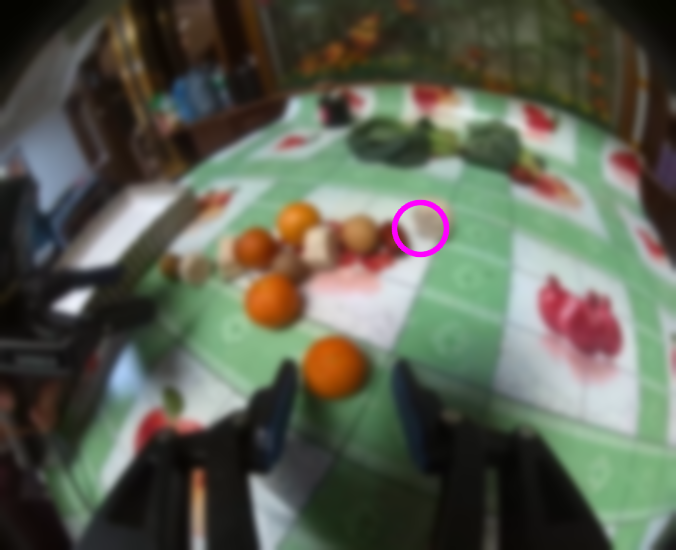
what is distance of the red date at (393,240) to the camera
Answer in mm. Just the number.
166
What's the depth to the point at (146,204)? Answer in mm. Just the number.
320
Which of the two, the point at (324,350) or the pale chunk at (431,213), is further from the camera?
pale chunk at (431,213)
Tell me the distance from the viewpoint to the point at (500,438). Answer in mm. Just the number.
63
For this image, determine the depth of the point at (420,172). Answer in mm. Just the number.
247
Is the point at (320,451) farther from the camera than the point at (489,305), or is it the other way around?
point at (489,305)
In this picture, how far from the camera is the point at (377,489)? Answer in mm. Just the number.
95
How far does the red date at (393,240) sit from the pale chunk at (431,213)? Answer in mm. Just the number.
33
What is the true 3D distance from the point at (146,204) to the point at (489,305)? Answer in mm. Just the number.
474
